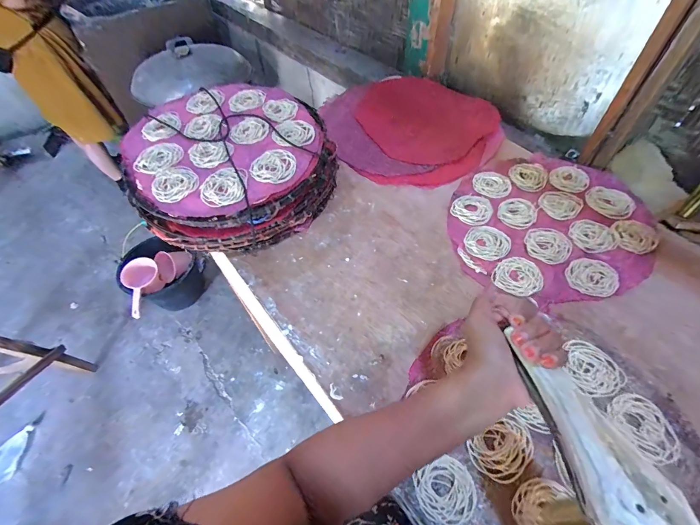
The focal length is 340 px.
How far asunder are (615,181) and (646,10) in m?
0.291

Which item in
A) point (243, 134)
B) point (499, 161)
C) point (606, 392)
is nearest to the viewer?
point (606, 392)

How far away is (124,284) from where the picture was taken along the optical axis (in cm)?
140.2

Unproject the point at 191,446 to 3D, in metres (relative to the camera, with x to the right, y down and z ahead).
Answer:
(-0.626, 0.725, 1.322)

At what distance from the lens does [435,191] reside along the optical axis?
65.9 cm

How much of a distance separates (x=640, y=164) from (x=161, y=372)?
1797 millimetres

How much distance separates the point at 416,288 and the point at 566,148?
59.0 centimetres

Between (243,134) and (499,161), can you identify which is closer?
(243,134)

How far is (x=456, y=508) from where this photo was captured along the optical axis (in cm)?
37.4

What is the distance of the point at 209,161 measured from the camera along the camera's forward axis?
1.844 feet

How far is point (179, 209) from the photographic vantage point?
535 mm

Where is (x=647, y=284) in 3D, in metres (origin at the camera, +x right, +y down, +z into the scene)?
(0.473, 0.035, 0.534)

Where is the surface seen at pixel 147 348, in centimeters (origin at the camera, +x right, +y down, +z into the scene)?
(-94.4, 40.1, 156.4)

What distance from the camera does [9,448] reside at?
4.517 ft

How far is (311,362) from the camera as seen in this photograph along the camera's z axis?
0.481m

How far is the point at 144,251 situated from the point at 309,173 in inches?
54.56

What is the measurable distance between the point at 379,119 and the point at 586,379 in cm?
66.9

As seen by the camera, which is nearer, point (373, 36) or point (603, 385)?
point (603, 385)

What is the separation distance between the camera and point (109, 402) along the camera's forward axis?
1458mm

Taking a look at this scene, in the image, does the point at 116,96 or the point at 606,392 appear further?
the point at 116,96

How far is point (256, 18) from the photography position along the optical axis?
4.922ft

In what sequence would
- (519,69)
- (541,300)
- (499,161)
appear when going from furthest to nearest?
1. (519,69)
2. (499,161)
3. (541,300)

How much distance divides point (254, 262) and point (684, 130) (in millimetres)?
872
